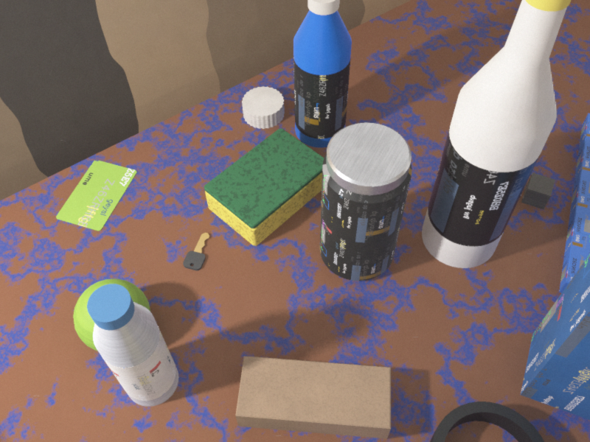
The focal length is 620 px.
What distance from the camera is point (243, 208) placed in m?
0.617

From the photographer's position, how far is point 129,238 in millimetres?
644

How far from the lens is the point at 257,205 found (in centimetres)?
61.9

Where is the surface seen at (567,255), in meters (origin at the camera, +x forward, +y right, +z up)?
(0.610, 0.268, -0.034)

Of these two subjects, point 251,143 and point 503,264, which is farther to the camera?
point 251,143

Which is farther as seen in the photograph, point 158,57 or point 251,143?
point 158,57

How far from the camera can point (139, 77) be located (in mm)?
772

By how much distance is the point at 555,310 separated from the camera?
512mm

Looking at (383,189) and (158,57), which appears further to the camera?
(158,57)

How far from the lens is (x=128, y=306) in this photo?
431 mm

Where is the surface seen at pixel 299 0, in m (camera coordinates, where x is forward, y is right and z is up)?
(0.847, 0.007, 0.301)

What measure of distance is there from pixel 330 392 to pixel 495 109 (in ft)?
0.857

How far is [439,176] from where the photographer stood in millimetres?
558

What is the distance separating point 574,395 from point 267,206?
0.320m

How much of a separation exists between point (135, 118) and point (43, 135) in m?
0.120

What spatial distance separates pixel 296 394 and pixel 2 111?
45.5cm

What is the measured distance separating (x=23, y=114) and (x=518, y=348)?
1.915 ft

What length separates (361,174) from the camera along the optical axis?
0.492 metres

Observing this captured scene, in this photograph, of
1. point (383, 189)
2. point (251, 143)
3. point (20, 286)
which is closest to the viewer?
point (383, 189)

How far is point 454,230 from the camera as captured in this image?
574mm

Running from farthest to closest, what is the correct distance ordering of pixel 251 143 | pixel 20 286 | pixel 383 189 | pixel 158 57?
pixel 158 57
pixel 251 143
pixel 20 286
pixel 383 189

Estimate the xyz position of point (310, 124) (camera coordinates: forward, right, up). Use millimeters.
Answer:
(684, 17, 107)

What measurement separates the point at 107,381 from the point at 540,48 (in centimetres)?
44.6
